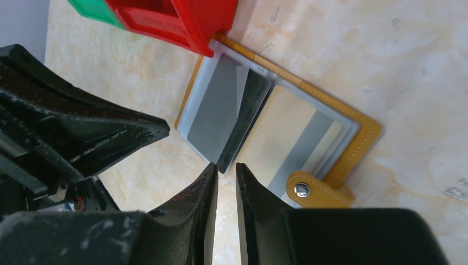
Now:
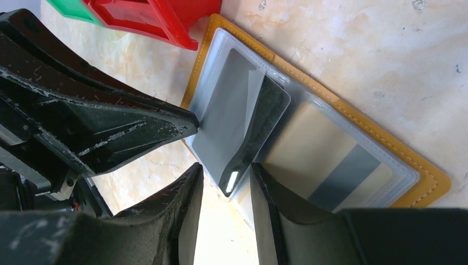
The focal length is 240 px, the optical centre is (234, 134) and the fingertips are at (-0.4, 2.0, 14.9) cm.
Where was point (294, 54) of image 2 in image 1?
[300, 58]
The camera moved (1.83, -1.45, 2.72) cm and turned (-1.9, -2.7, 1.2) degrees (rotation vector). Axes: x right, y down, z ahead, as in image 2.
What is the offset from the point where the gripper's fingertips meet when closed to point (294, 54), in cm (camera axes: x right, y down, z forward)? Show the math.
In image 1: (300, 58)
Lens distortion: small
With the camera's turn undone = (300, 58) rotated by (1.9, 2.7, -1.2) degrees = (311, 46)
Shift in x = 311 - 294 = 17 px
Pixels from centre = 311 - 234 = 77 px
Depth = (focal length * move right - pixels from centre * move ahead) / shift = (240 * 1.83 - 77 * 2.72) / 17 = (439.2 - 209.44) / 17 = 229.76 / 17 = 13.5 cm
Right of the camera = (x - centre x) * depth / focal length = (294 - 234) * 13.5 / 240 = 3.4 cm
Down from the camera = (y - centre y) * depth / focal length = (54 - 134) * 13.5 / 240 = -4.5 cm
Offset = (right, down, depth) - fingertips = (3.4, -4.5, 13.5) - (-0.4, 2.0, 14.9) = (3.8, -6.5, -1.4) cm
Between the fingers? no
